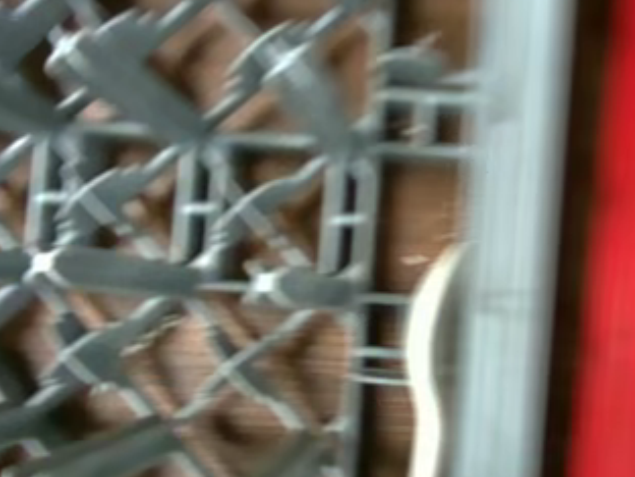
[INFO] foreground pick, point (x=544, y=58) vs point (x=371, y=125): point (x=544, y=58)
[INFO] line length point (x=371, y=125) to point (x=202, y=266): 76 mm
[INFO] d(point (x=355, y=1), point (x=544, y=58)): 109 mm
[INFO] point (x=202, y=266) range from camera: 241 mm
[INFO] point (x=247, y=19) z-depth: 259 mm
